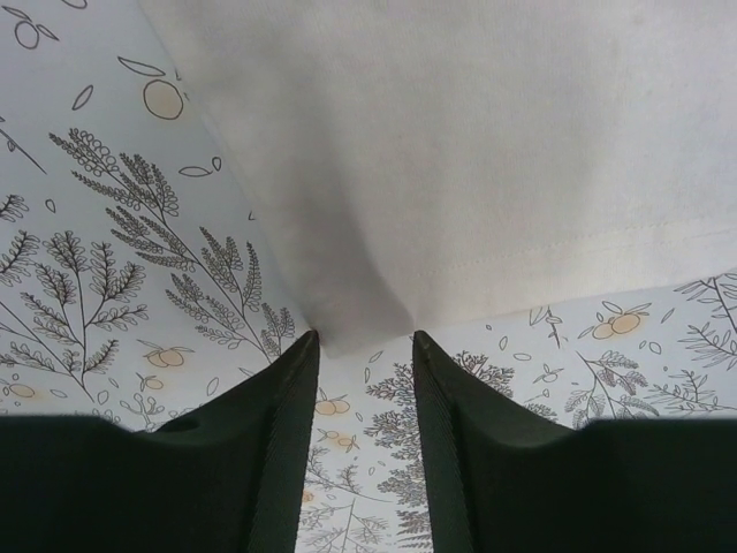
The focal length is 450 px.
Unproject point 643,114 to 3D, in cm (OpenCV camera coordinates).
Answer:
(6.7, -4.1, 10.9)

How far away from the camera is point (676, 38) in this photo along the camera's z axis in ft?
0.32

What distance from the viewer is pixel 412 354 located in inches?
6.70

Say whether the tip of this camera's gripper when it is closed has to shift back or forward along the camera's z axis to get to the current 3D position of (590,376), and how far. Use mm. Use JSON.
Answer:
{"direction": "forward", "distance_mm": 32}

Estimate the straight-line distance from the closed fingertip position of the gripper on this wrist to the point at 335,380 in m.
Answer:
0.04

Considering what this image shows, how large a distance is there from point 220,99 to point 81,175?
0.04 m

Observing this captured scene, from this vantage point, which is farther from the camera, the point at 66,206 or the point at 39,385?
the point at 39,385

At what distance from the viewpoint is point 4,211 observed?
0.12 metres

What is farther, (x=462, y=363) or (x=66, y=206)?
(x=462, y=363)

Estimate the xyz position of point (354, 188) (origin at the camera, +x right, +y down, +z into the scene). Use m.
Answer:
(-0.004, -0.025, 0.119)

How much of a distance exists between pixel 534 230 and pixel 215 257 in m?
0.09

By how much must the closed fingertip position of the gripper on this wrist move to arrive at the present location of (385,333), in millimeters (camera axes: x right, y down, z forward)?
(7, -1, 10)

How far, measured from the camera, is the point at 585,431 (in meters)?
0.04

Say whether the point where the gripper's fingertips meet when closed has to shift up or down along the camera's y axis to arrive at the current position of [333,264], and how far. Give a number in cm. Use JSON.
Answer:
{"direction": "up", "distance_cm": 2.4}

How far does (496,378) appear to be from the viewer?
181mm

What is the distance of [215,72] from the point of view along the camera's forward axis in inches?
3.96

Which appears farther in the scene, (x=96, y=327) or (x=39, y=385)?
(x=39, y=385)

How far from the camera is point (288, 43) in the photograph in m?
0.10

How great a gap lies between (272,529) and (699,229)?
0.460ft

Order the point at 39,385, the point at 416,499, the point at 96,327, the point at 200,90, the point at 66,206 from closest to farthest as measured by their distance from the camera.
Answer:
the point at 200,90, the point at 66,206, the point at 96,327, the point at 39,385, the point at 416,499

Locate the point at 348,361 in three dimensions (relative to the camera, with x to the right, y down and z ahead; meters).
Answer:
(-0.008, 0.030, 0.172)

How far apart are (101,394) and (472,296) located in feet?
0.51

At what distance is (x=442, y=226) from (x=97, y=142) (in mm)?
92

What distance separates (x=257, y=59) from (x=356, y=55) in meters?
0.02

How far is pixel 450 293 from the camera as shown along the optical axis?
0.15m

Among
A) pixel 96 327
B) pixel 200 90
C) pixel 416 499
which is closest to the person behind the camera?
pixel 200 90

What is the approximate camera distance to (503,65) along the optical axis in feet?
0.33
